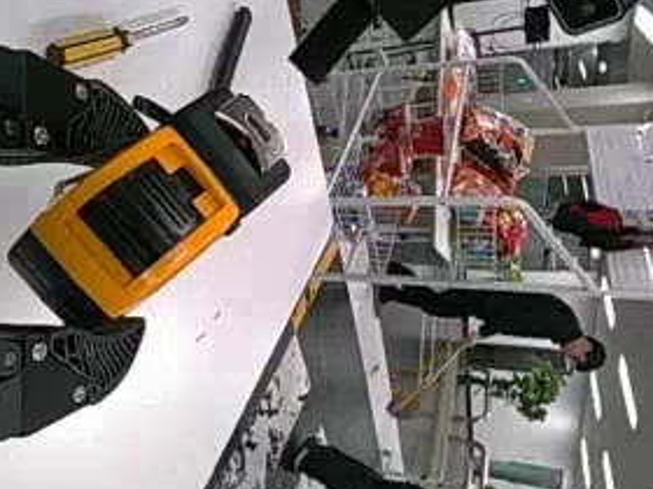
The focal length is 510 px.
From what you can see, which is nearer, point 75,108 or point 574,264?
point 75,108

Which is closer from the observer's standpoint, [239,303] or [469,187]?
[239,303]

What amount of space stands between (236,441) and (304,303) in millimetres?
854

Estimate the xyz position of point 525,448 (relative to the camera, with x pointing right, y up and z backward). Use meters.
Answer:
(4.134, -4.256, -10.704)

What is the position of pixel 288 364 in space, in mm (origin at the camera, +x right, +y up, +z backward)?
(-196, -601, -2535)

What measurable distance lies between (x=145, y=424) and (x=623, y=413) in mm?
8618

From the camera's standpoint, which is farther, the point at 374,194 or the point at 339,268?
the point at 339,268

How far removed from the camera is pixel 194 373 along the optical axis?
20.60 inches

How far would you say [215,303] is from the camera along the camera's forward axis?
0.561m

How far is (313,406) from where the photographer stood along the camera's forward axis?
287.0 cm

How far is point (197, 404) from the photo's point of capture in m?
0.530

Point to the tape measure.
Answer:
[143, 213]

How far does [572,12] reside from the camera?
1.144 feet

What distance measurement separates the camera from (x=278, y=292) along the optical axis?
71.3 centimetres

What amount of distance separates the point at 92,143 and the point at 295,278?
62.7cm

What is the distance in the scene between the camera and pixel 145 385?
0.453 m

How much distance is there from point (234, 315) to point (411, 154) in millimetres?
1103

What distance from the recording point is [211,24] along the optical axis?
54.4cm
